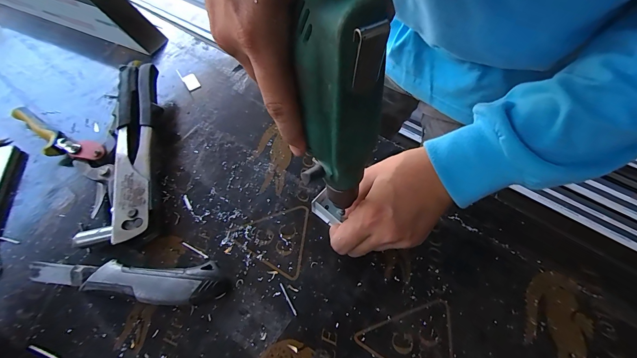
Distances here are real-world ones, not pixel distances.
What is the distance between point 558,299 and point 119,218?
1.444 feet

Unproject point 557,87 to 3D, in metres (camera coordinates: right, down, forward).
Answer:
(0.173, -0.067, 0.223)

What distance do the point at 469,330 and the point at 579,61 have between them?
9.55 inches

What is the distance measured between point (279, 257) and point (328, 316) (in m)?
0.08

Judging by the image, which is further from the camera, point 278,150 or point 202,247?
point 278,150

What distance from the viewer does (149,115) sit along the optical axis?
0.38 meters

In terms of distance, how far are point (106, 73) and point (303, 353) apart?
0.49 metres

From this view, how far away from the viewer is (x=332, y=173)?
23.6 cm

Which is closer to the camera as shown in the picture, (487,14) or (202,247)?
(487,14)

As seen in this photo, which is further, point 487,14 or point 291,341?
point 291,341

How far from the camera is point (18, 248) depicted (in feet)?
1.11

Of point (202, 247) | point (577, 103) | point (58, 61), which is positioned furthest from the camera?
point (58, 61)

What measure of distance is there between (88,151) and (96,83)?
6.06 inches

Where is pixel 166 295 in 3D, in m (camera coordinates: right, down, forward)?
(-0.142, 0.109, 0.287)

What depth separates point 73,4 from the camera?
483 millimetres

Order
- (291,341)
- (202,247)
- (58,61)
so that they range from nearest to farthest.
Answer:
(291,341) < (202,247) < (58,61)

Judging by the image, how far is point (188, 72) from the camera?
46.6 centimetres

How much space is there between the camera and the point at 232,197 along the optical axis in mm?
358

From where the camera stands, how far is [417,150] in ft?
0.91

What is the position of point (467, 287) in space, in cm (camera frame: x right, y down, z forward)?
(14.4, 10.5, 29.8)

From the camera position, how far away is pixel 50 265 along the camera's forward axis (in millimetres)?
310

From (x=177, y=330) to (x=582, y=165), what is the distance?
36.6 centimetres

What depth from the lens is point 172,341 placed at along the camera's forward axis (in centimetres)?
28.5
